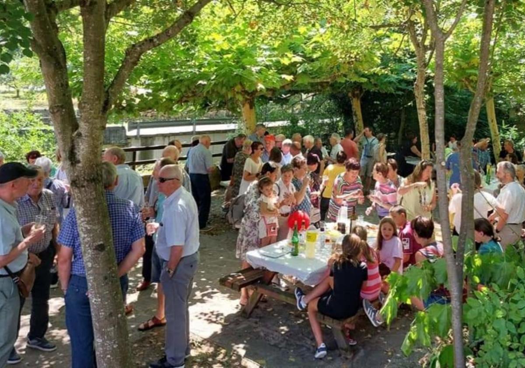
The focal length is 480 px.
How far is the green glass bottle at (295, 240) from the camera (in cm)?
537.1
